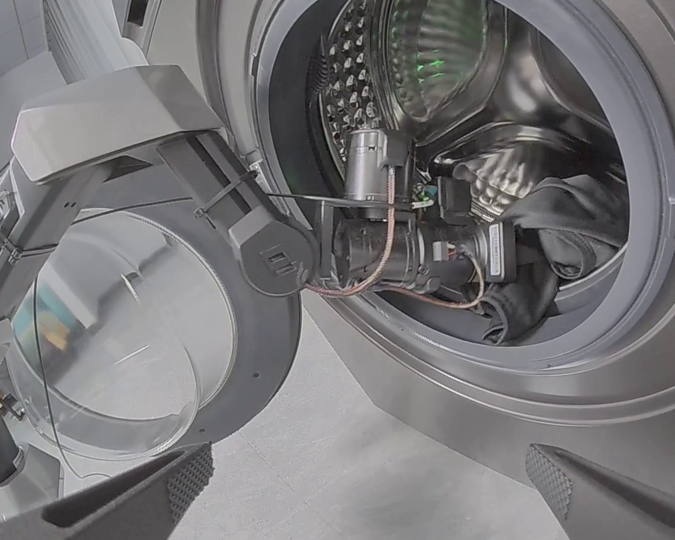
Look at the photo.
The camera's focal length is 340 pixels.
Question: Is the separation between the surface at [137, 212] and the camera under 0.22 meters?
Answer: no

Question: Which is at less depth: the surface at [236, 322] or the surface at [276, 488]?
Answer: the surface at [236, 322]

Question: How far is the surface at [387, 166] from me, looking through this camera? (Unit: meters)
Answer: approximately 0.250 meters

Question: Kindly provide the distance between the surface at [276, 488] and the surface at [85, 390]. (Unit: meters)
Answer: approximately 0.426 meters

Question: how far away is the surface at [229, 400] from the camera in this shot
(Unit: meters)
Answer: approximately 0.436 meters

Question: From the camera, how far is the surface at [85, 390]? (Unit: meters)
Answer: approximately 0.392 meters

